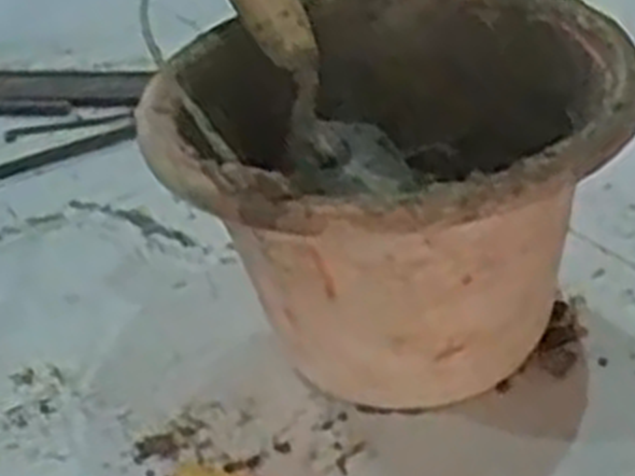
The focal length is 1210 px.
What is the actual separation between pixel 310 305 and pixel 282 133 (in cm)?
13.5

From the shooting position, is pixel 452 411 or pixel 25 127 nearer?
pixel 452 411

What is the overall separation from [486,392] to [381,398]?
0.059m

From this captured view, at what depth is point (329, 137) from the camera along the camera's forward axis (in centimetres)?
70.7

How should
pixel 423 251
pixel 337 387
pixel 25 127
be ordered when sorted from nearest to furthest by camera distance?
1. pixel 423 251
2. pixel 337 387
3. pixel 25 127

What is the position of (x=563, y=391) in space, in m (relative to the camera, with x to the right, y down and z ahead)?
(0.133, 0.082, 0.654)

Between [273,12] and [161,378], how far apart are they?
214mm

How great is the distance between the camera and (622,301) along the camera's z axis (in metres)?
0.716

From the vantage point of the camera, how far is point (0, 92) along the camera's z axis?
38.47 inches

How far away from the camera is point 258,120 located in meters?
0.686

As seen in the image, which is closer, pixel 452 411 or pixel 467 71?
pixel 452 411

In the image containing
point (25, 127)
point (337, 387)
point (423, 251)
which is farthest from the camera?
point (25, 127)

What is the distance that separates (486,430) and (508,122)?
0.200 metres

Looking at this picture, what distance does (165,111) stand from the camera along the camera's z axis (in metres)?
0.603

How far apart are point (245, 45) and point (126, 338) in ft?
0.619

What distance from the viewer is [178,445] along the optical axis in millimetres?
643

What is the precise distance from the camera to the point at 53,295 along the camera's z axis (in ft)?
2.500

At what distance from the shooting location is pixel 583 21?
658mm

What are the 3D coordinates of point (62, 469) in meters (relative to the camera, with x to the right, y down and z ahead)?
(-0.129, 0.117, 0.637)

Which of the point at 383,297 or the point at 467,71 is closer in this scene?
the point at 383,297

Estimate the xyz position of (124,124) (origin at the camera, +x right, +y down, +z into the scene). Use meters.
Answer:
(-0.148, -0.088, 0.941)

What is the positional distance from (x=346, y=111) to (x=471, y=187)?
19.9cm

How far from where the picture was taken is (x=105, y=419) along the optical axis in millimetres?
658
